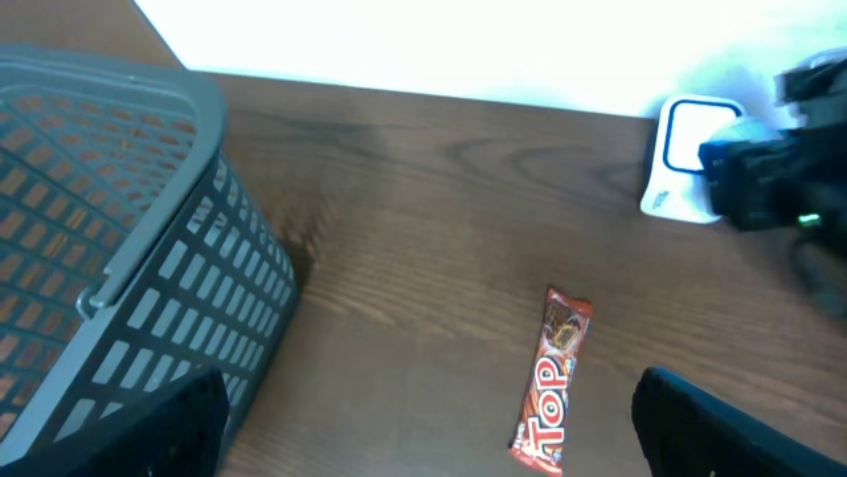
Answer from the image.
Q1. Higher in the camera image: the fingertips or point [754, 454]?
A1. the fingertips

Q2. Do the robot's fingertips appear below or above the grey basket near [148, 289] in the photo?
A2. below

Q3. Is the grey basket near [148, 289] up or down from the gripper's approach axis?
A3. down

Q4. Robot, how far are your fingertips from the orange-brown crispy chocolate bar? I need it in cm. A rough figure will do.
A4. 38

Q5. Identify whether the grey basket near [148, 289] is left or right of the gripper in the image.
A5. left

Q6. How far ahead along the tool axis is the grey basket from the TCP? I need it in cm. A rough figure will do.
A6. 16

